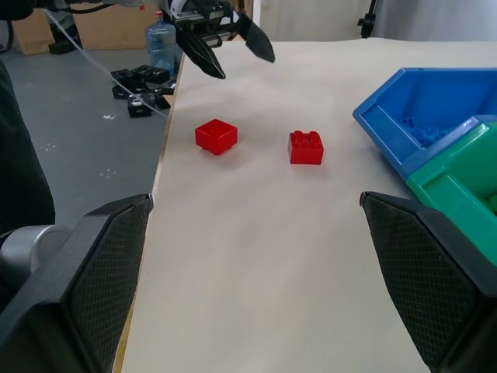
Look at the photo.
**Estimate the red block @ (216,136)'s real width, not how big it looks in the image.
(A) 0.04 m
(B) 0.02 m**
(A)

